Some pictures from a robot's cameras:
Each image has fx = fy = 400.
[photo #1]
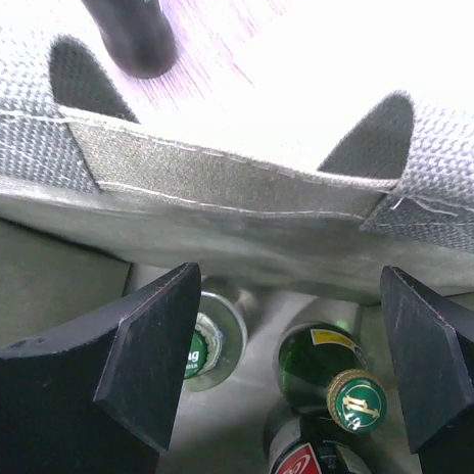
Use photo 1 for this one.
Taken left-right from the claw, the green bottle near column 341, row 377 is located 2.5 cm to the right.
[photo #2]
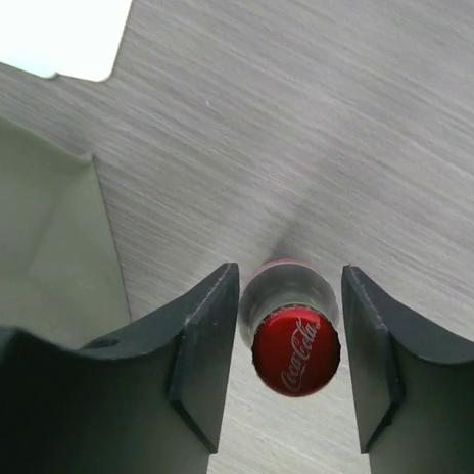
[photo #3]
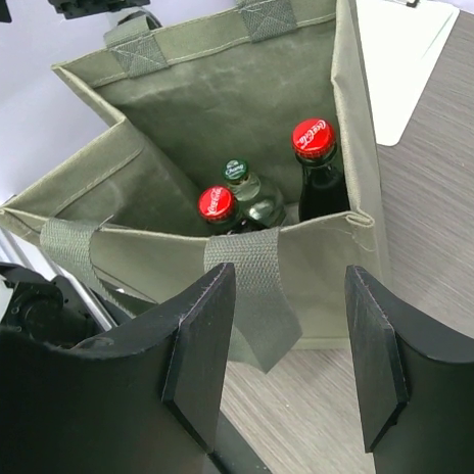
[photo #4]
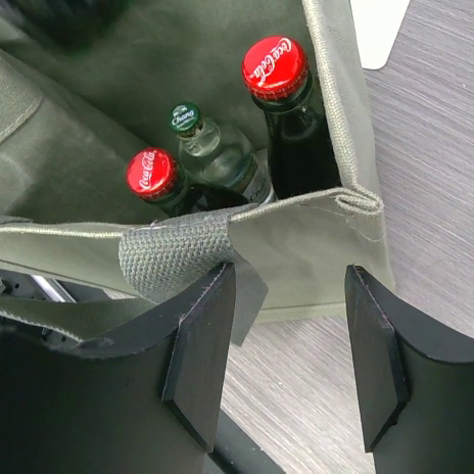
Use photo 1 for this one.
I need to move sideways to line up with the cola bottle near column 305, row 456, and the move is 0.8 cm to the right.
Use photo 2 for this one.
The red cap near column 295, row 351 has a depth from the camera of 13.0 cm.
